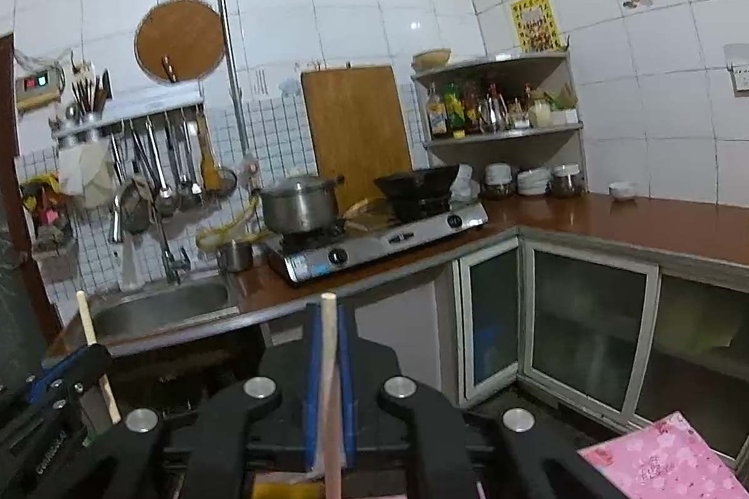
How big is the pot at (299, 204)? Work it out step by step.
Real span ≈ 23.3 cm
Edges: (263, 210), (336, 199)
Apparent span = √((336 − 263)² + (210 − 199)²) = 74 px
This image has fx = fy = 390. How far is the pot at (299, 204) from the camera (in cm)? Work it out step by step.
Depth = focal length × real span ÷ apparent span = 390 × 23.3 ÷ 74 = 122.8 cm
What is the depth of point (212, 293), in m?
1.146
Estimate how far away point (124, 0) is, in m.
1.226
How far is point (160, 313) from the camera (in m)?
1.038
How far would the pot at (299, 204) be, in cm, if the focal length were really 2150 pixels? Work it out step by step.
Depth = focal length × real span ÷ apparent span = 2150 × 23.3 ÷ 74 = 677.0 cm
